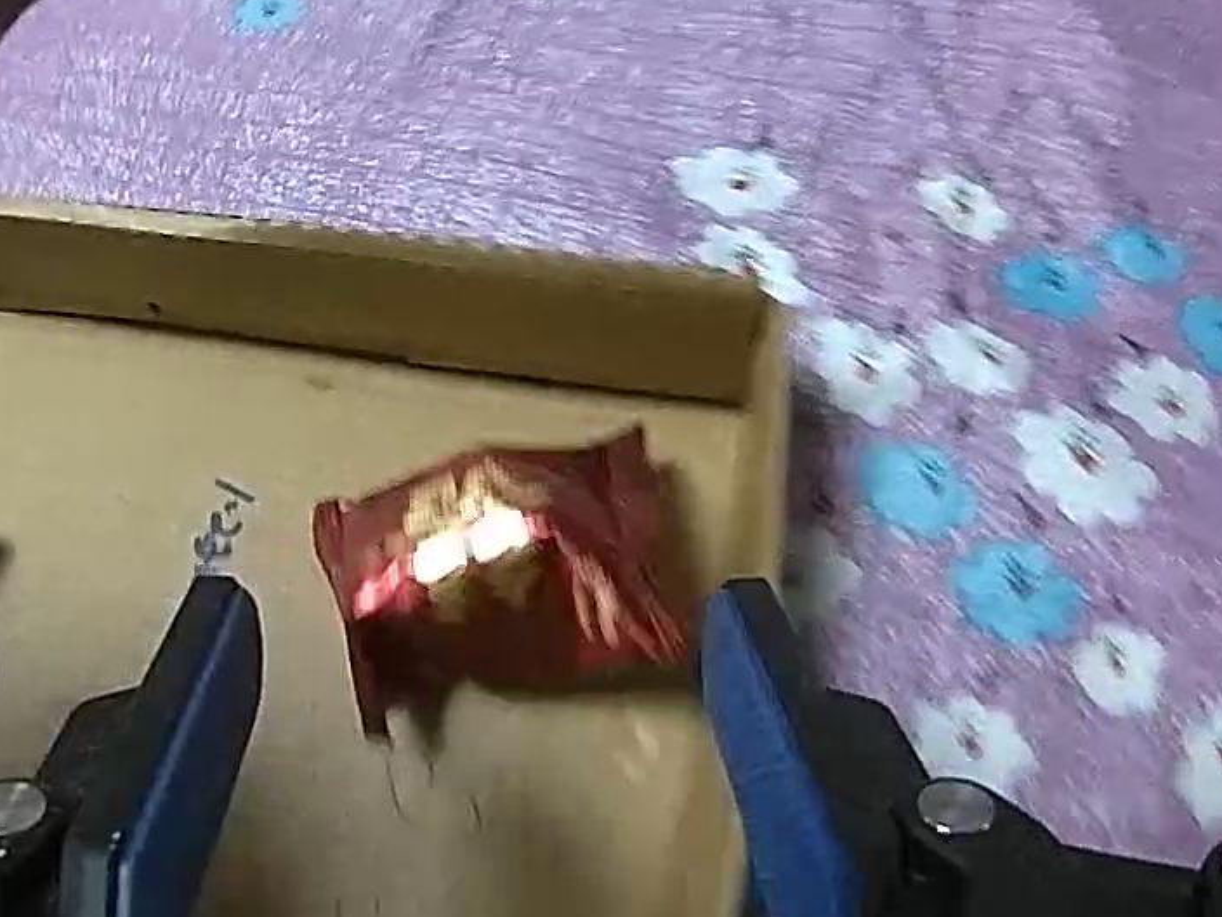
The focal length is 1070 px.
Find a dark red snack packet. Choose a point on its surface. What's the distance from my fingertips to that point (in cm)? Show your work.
Where the fingertips would meet: pixel (488, 617), depth ≈ 12.9 cm
Dark red snack packet: pixel (507, 572), depth ≈ 15.6 cm
Ahead = object depth - fingertip depth = 15.6 - 12.9 = 2.7 cm
Right of the fingertips ≈ 0.3 cm
Down from the fingertips ≈ 0.0 cm
Distance = √(ahead² + right² + down²) = √(2.7² + 0.3² + 0.0²) = 2.7 cm
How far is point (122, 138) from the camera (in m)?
0.264
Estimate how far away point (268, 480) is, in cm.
20.5
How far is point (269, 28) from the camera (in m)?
0.277
